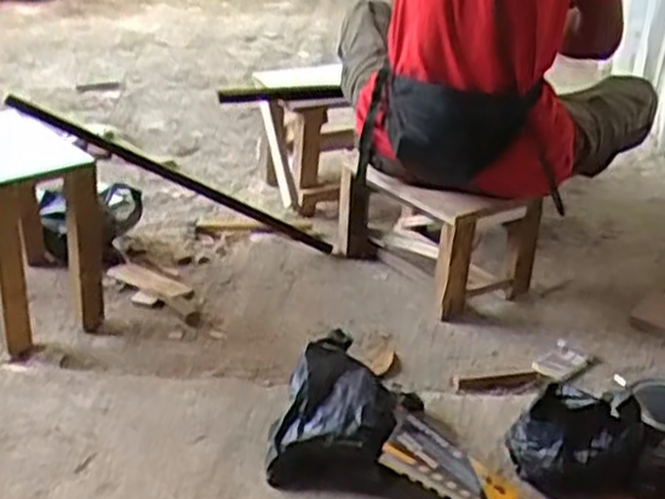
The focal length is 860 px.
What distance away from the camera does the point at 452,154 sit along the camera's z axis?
1402 millimetres

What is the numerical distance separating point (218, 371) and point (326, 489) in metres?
0.375

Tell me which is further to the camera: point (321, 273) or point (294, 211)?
point (294, 211)

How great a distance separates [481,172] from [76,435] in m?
0.744

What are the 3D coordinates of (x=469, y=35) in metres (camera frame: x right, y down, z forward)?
(0.207, -0.324, 1.307)

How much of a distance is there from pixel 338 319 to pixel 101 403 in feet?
1.513

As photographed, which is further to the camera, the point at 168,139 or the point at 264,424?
the point at 168,139

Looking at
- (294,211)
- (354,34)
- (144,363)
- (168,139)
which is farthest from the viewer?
(168,139)

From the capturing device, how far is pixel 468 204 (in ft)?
4.782

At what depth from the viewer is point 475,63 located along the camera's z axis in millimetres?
1337

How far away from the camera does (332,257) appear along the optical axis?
1.683 meters

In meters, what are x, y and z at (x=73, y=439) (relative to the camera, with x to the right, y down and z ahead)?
(-0.353, 0.258, 1.176)

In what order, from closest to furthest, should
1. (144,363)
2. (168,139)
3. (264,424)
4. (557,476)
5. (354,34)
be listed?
(557,476) < (264,424) < (144,363) < (354,34) < (168,139)

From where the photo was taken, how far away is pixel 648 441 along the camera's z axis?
1052 mm

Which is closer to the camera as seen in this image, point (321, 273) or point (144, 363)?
point (144, 363)

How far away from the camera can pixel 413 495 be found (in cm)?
105.2

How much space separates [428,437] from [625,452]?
23.9cm

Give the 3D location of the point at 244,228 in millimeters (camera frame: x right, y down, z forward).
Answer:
(-179, -43, 1750)

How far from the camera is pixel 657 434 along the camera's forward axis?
1048 mm

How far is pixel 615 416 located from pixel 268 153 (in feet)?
3.680

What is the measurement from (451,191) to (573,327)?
1.257 ft

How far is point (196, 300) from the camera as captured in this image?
5.111ft

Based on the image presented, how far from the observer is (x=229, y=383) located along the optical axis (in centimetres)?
132.2
